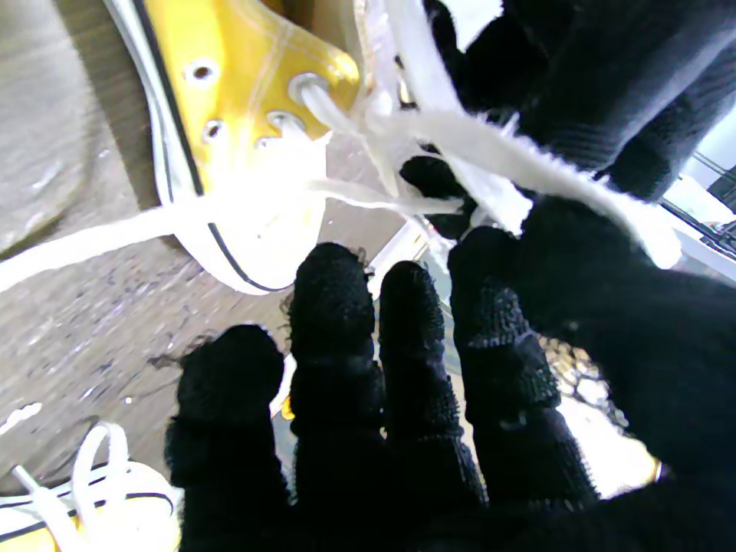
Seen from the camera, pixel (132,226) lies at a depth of 18.8 cm.
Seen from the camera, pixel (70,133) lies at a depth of 14.3 cm.
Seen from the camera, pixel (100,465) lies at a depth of 27.1 cm.
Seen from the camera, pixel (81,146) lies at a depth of 14.9 cm.
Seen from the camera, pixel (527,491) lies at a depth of 9.4 cm.
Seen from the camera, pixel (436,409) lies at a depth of 11.1 cm.
